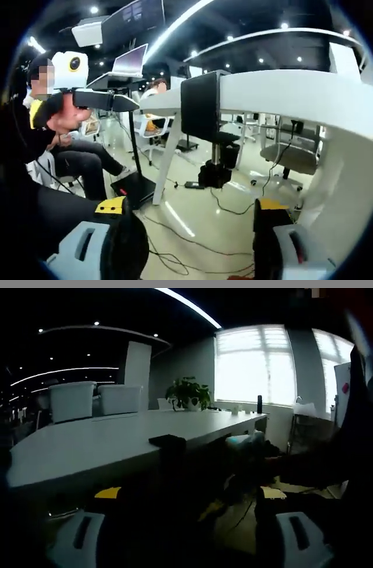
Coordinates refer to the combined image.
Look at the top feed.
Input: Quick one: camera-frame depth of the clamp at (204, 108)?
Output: Roughly 9.4 centimeters.
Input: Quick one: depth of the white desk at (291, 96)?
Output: Roughly 4.2 centimeters.
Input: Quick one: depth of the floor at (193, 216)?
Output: Roughly 75.1 centimeters.
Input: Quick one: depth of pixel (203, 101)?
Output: Roughly 9.3 centimeters.
